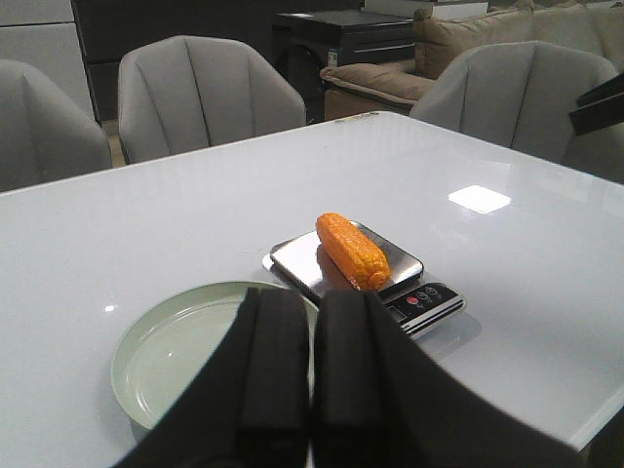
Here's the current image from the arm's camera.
Prompt: Tell me if the corn is wider than 6.6 cm.
Response: No

Prompt: Camera distance of the plate @ <166, 348> in centimeters?
Response: 45.8 cm

